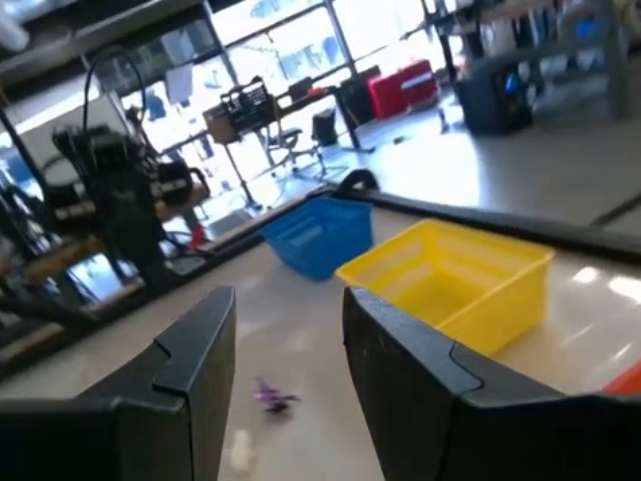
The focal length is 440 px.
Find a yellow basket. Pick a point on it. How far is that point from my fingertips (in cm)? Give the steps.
Where the fingertips would meet: pixel (299, 311), depth ≈ 10.9 cm
Yellow basket: pixel (462, 274), depth ≈ 40.5 cm
Forward = object depth - fingertip depth = 40.5 - 10.9 = 29.6 cm
Right of the fingertips ≈ 18.1 cm
Down from the fingertips ≈ 1.6 cm
Straight-line distance = √(forward² + right² + down²) = √(29.6² + 18.1² + 1.6²) = 34.7 cm
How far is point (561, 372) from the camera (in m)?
0.27
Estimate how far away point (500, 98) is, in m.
3.23
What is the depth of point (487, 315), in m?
0.30
